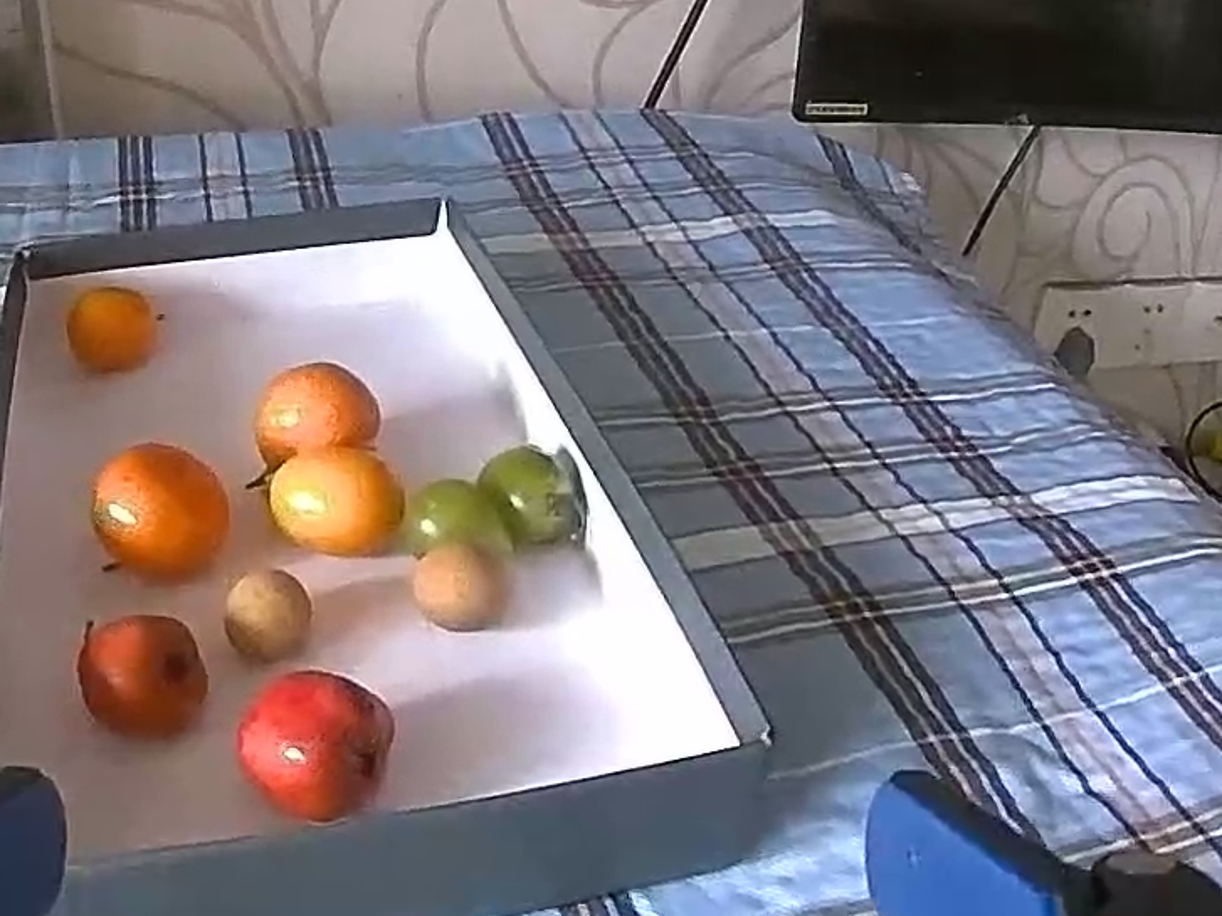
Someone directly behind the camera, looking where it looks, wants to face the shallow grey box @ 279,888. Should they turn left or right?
left
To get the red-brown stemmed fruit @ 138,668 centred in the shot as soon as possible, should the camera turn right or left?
left
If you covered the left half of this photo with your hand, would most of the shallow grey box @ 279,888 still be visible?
no
